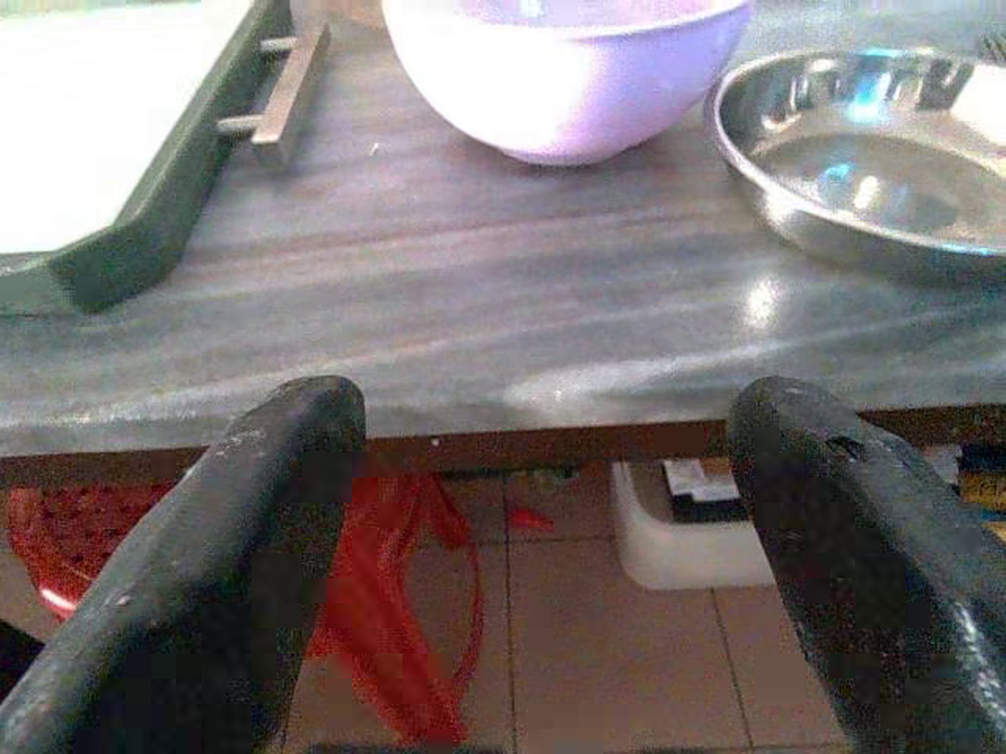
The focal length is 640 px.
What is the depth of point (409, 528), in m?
0.507
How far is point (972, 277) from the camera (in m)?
0.181
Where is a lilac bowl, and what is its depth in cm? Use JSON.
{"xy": [565, 69], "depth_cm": 19.3}
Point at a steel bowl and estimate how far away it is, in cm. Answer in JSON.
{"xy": [866, 159], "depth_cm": 23.9}
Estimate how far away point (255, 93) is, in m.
0.302
